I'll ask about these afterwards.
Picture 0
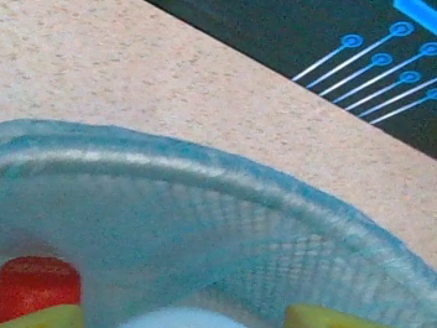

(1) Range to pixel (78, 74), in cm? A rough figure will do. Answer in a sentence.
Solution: From the look of it, pixel (78, 74) is 40 cm from the camera.
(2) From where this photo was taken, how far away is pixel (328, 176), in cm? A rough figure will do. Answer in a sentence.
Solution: The camera's distance to pixel (328, 176) comes out to 51 cm.
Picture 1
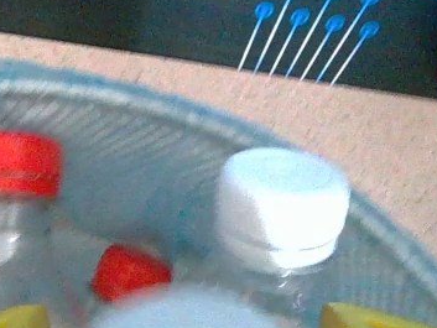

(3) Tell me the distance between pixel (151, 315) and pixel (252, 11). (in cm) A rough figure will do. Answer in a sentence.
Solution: The 3D distance between pixel (151, 315) and pixel (252, 11) comes to 40 cm.
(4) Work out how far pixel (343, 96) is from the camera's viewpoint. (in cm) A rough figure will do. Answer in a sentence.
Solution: From the lens, pixel (343, 96) is about 56 cm away.
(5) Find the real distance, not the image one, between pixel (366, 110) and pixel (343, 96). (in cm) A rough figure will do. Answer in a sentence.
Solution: The actual distance between pixel (366, 110) and pixel (343, 96) is close to 3 cm.
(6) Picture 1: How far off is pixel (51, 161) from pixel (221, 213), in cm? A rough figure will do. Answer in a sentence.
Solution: The distance from pixel (221, 213) to pixel (51, 161) is 5 cm.
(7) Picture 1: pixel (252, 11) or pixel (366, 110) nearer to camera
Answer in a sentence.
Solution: Of pixel (252, 11) and pixel (366, 110), the one in front from the camera's view is pixel (252, 11).
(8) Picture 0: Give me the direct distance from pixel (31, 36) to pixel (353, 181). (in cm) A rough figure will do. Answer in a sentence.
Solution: The distance from pixel (31, 36) to pixel (353, 181) is 35 cm.
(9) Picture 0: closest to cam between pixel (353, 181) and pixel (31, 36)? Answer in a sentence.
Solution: Of pixel (353, 181) and pixel (31, 36), the one in front from the camera's view is pixel (31, 36).
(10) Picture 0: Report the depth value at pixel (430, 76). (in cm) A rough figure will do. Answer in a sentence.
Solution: Along the camera's viewing axis, pixel (430, 76) is 47 cm out.
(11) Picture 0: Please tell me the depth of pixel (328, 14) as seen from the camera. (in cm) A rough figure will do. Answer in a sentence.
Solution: The camera's distance to pixel (328, 14) comes out to 43 cm.
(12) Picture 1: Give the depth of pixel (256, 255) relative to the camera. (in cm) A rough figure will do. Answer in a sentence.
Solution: The camera is separated from pixel (256, 255) by 12 cm.
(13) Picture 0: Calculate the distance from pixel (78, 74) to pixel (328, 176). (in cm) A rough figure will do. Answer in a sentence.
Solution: In the real scene, pixel (78, 74) and pixel (328, 176) are separated by 27 cm, point to point.
